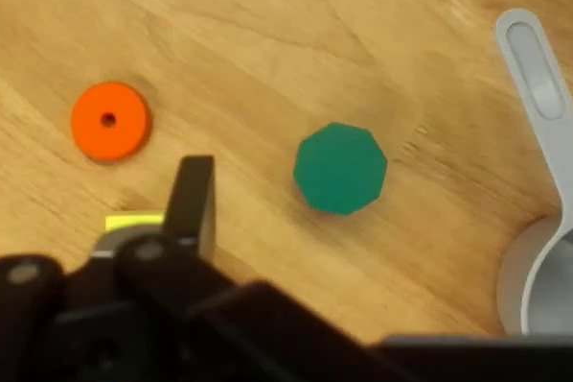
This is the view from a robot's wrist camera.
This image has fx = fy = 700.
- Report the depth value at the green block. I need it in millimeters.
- 294mm
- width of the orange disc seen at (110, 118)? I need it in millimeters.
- 37mm
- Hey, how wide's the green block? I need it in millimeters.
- 37mm
